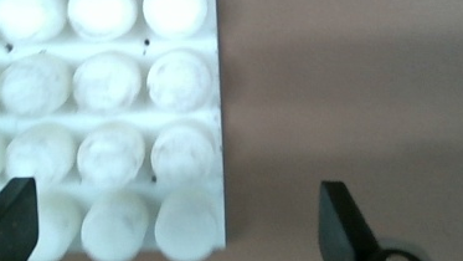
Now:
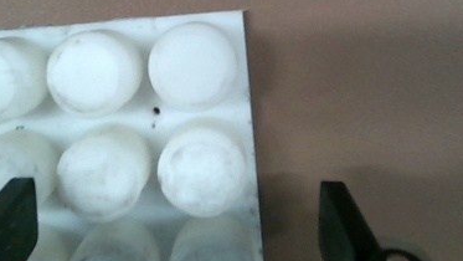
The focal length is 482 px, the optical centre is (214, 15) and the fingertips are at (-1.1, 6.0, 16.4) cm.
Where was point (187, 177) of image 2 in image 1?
[168, 85]
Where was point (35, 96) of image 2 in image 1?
[58, 25]
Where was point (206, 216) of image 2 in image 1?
[180, 114]
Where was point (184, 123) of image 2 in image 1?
[167, 51]
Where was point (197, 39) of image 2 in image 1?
out of view
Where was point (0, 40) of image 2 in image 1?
out of view
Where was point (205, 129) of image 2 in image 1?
[182, 53]
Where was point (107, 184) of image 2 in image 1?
[110, 89]
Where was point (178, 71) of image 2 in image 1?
[164, 9]
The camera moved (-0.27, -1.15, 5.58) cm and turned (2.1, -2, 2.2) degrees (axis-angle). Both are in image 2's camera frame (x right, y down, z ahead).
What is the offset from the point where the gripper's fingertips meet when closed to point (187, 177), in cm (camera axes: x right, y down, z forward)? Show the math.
In image 1: (168, 85)
Lens distortion: small
Without the rotation = (168, 85) rotated by (-2.1, 2, -2.2) degrees = (188, 104)
Shift in y = 104 - 177 = -73 px
Pixels from centre = 104 - 15 = 89 px
Depth = (focal length · move down - pixels from centre · move ahead) / shift = (482 · (-1.15) - 89 · 5.58) / (-73) = (-554.3 - 496.62) / (-73) = -1050.92 / (-73) = 14.4 cm
Right of the camera = (x - centre x) · depth / focal length = (187 - 214) · 14.4 / 482 = -0.8 cm
Down from the camera = (y - centre y) · depth / focal length = (177 - 15) · 14.4 / 482 = 4.8 cm
From the fingertips = (right, down, depth) - fingertips = (-0.8, 4.8, 14.4) - (-1.1, 6.0, 16.4) = (0.3, -1.2, -2.0) cm
Would closing now pinch that exact spot? maybe
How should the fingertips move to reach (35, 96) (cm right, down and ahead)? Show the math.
In image 1: (58, 25)
Lens distortion: small
Without the rotation = (58, 25) rotated by (-2.1, 2, -2.2) degrees = (77, 48)
Shift in y = 48 - 96 = -48 px
Pixels from centre = 48 - 15 = 33 px
Depth = (focal length · move down - pixels from centre · move ahead) / shift = (482 · (-1.15) - 33 · 5.58) / (-48) = (-554.3 - 184.14) / (-48) = -738.44 / (-48) = 15.4 cm
Right of the camera = (x - centre x) · depth / focal length = (35 - 214) · 15.4 / 482 = -5.7 cm
Down from the camera = (y - centre y) · depth / focal length = (96 - 15) · 15.4 / 482 = 2.6 cm
From the fingertips = (right, down, depth) - fingertips = (-5.7, 2.6, 15.4) - (-1.1, 6.0, 16.4) = (-4.6, -3.4, -1.0) cm
Would closing now pinch that exact spot? no
